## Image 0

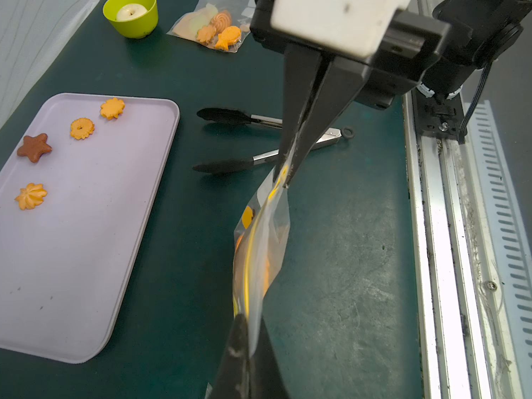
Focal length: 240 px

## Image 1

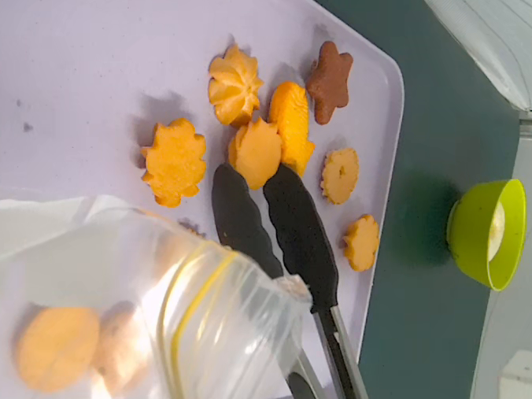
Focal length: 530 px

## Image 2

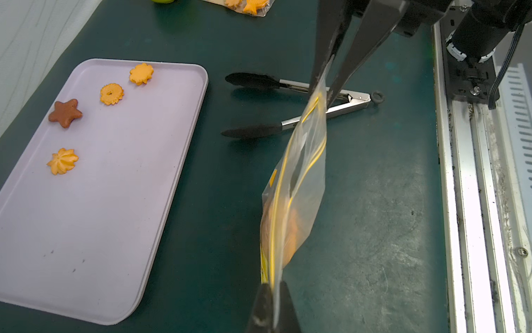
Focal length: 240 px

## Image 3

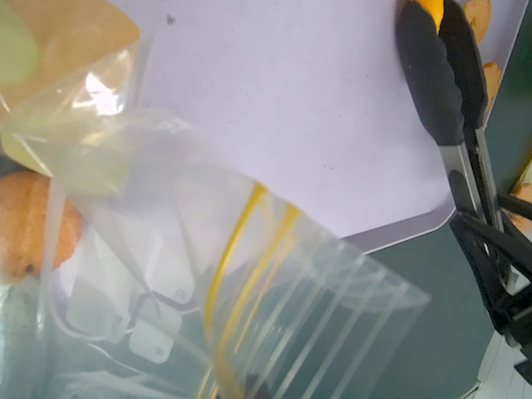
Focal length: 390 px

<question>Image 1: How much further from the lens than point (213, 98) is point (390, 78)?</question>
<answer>My estimate is 15.2 cm.</answer>
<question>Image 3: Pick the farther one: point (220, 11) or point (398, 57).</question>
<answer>My answer is point (398, 57).</answer>
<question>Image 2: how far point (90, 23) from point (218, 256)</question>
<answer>It's about 56.2 cm.</answer>
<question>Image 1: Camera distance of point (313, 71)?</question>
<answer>Somewhere near 36.6 cm.</answer>
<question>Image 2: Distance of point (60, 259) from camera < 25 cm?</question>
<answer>no</answer>
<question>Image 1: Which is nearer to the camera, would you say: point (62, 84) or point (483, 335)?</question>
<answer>Should be point (62, 84).</answer>
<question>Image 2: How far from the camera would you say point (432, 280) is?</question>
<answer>Depth: 27.1 cm.</answer>
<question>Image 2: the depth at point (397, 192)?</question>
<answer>About 31.3 cm.</answer>
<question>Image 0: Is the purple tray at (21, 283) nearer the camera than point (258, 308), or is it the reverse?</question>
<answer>Point (258, 308), by the look of it.</answer>
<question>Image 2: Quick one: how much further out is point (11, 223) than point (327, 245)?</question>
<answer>Around 5.7 cm deeper.</answer>
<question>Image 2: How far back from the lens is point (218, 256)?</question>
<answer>The camera is 30.6 cm from point (218, 256).</answer>
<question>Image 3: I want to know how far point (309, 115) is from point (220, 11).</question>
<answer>Straight line: 8.7 cm.</answer>
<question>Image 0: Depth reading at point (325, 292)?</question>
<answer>Point (325, 292) sits about 30.2 cm away.</answer>
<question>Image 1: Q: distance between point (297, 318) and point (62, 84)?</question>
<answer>About 15.9 cm.</answer>
